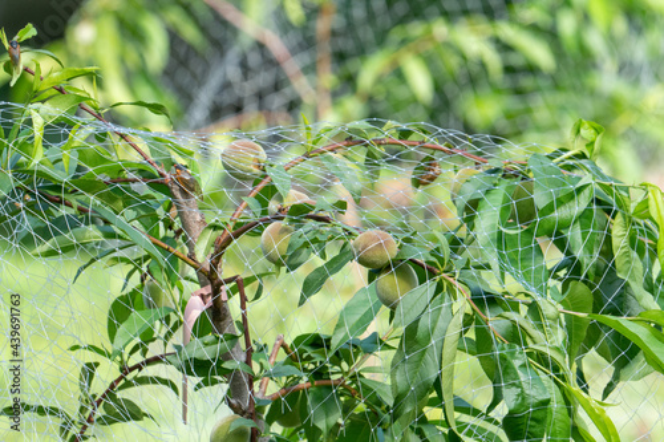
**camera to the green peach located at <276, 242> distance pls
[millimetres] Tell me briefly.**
1040 millimetres from the camera.

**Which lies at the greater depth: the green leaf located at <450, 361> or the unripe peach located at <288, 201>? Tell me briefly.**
I'd go with the unripe peach.

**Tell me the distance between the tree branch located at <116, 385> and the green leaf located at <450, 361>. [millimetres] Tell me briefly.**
It's about 352 millimetres.

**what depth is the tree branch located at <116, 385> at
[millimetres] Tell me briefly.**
The camera is 1054 millimetres from the tree branch located at <116, 385>.

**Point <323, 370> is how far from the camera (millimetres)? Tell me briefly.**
It's roughly 1043 millimetres from the lens.

